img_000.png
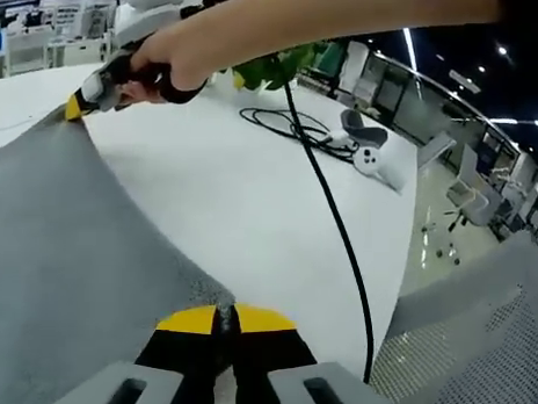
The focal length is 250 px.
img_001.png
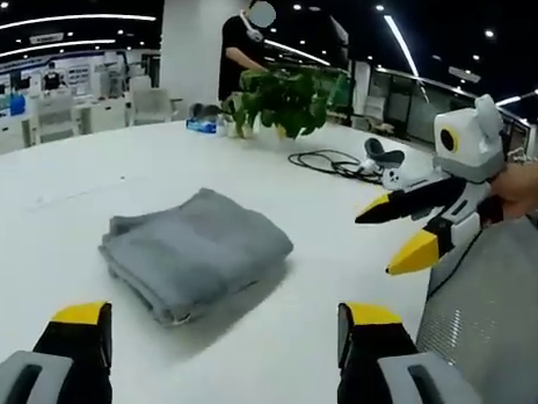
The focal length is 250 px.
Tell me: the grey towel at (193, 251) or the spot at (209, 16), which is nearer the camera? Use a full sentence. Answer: Looking at the grey towel at (193, 251) and the spot at (209, 16), the camera sits closer to the grey towel at (193, 251).
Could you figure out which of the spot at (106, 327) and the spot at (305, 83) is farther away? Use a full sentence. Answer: Of the spot at (106, 327) and the spot at (305, 83), the more distant from the viewpoint is the spot at (305, 83).
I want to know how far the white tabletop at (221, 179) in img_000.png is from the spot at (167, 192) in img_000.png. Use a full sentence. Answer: distance from the white tabletop at (221, 179) in img_000.png to the spot at (167, 192) in img_000.png is roughly 7.9 cm
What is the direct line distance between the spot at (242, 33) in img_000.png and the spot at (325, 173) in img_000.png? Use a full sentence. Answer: From the spot at (242, 33) in img_000.png to the spot at (325, 173) in img_000.png it is 33.2 cm.
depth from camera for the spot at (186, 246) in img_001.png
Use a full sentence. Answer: The spot at (186, 246) in img_001.png sits 25.5 cm from the camera.
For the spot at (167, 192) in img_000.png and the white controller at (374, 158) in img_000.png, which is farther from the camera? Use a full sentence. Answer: Measured from the camera, the farther of the spot at (167, 192) in img_000.png and the white controller at (374, 158) in img_000.png is the white controller at (374, 158) in img_000.png.
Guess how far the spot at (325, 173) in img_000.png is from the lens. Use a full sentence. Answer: The spot at (325, 173) in img_000.png sits 44.4 cm from the camera.
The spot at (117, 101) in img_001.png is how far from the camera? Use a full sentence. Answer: The distance from the camera to the spot at (117, 101) in img_001.png comes out to 217.6 cm.
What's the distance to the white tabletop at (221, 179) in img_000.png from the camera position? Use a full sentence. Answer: From where the picture was taken, the white tabletop at (221, 179) in img_000.png is about 31.2 cm away.
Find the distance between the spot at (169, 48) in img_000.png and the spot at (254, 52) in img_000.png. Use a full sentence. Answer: The estimated distance from the spot at (254, 52) in img_000.png to the spot at (169, 48) in img_000.png is 7.4 cm.
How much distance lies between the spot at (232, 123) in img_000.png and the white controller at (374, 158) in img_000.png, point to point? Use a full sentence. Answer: The Euclidean distance from the spot at (232, 123) in img_000.png to the white controller at (374, 158) in img_000.png measures 32.1 cm.
